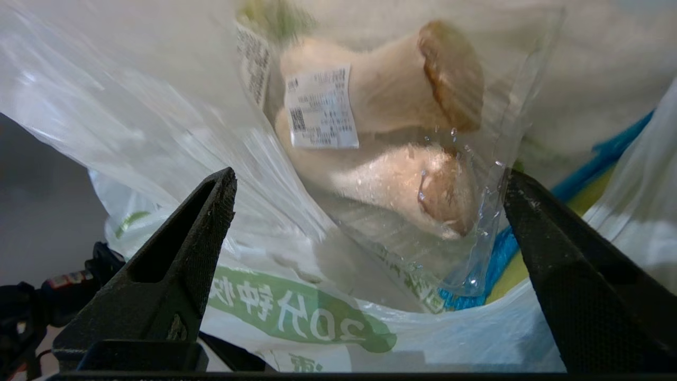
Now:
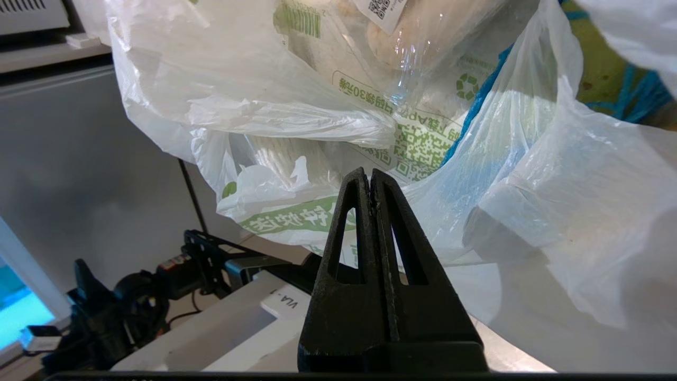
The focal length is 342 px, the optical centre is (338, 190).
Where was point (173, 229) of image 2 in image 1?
[82, 222]
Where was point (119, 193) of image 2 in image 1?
[19, 167]
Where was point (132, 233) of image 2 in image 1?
[24, 217]
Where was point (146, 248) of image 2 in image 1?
[39, 239]
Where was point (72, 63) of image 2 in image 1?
out of view
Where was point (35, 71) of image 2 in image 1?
out of view
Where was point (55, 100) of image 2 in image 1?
out of view
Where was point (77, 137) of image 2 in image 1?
out of view
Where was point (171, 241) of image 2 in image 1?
[75, 235]
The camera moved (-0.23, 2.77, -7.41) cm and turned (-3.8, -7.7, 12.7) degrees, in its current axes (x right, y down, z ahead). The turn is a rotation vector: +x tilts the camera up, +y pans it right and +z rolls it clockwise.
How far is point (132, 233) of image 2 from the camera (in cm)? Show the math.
In image 1: (24, 217)
Lens distortion: small
Corrected for the turn = (24, 217) rotated by (3.8, 7.7, -12.7) degrees = (111, 249)
Parallax in x = 111 − 132 = -21 px
Pixels from centre = 111 − 338 = -227 px
Depth = (focal length × move right − pixels from centre × move ahead) ÷ parallax = (342 × (-0.23) − (-227) × (-7.41)) ÷ (-21) = (-78.66 − 1682.07) ÷ (-21) = -1760.73 ÷ (-21) = 83.8 cm
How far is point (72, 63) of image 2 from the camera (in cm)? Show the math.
In image 1: out of view, so can't triangulate
Estimated depth ≈ 73.9 cm
